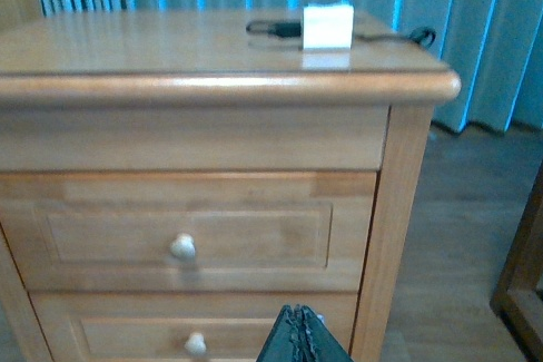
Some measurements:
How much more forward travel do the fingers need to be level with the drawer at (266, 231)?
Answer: approximately 30.0 centimetres
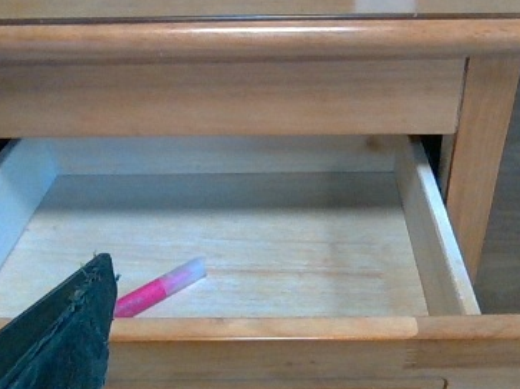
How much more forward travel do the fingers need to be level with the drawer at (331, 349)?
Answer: approximately 10.8 centimetres
